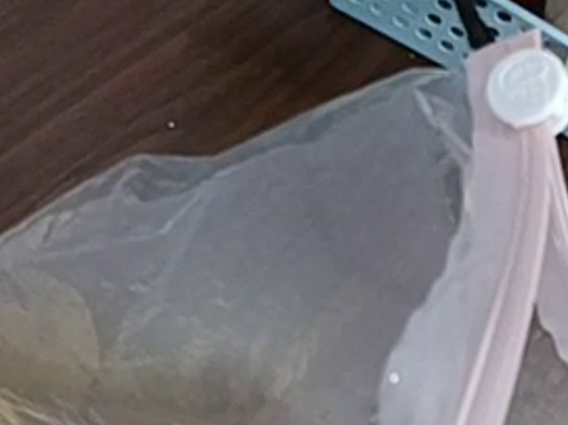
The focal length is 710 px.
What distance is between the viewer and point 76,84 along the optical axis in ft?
1.192

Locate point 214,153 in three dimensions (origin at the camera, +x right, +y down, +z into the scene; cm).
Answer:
(-3.6, -3.0, 36.2)

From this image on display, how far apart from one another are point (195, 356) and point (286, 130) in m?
0.127

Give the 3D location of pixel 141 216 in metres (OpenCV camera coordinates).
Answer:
(-0.069, 0.002, 0.335)

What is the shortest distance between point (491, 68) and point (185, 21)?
0.291 metres

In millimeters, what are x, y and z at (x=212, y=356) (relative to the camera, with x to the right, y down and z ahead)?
(-32, 62, 301)

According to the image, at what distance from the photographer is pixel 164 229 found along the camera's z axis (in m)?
0.332

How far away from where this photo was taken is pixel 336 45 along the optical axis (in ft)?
1.315

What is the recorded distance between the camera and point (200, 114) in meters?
0.371

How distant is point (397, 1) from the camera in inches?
14.57

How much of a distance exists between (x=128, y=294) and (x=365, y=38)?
203mm

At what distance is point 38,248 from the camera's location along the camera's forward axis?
32.3 centimetres

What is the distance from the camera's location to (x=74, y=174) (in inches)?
13.65

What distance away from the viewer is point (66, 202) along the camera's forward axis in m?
0.337

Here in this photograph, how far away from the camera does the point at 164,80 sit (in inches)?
14.69
